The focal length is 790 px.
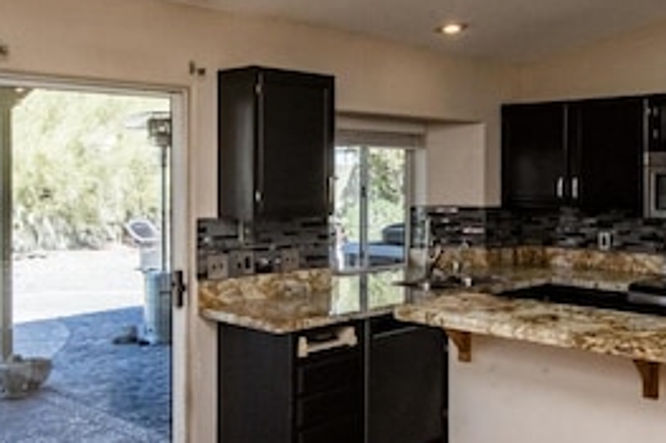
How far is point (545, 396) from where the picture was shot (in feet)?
9.49

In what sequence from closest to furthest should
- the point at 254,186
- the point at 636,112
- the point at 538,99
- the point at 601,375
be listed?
1. the point at 601,375
2. the point at 254,186
3. the point at 636,112
4. the point at 538,99

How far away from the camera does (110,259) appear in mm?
4057

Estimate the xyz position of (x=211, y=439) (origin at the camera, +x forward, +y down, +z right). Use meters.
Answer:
(4.24, 1.15, -0.62)

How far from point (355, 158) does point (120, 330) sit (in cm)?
200

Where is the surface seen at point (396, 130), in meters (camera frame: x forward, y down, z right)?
(5.65, -0.65, 0.47)

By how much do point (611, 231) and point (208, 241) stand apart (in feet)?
9.57

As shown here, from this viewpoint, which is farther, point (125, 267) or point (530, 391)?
point (125, 267)

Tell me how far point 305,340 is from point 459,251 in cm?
221

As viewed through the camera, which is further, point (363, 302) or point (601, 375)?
point (363, 302)

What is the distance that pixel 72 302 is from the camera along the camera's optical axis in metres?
3.97

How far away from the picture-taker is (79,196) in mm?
3929

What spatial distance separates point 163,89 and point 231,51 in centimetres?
44

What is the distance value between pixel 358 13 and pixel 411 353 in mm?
1938

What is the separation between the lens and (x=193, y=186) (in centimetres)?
415

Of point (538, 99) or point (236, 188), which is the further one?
point (538, 99)

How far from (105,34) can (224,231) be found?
1.14 m

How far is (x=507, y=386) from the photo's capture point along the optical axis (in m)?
3.02

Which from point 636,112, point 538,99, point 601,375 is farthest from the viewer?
point 538,99

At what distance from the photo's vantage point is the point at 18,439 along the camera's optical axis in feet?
12.7

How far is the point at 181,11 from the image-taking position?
4089 mm

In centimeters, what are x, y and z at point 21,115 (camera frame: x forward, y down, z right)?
(373, -47, -136)

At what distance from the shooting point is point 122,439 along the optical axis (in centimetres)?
421
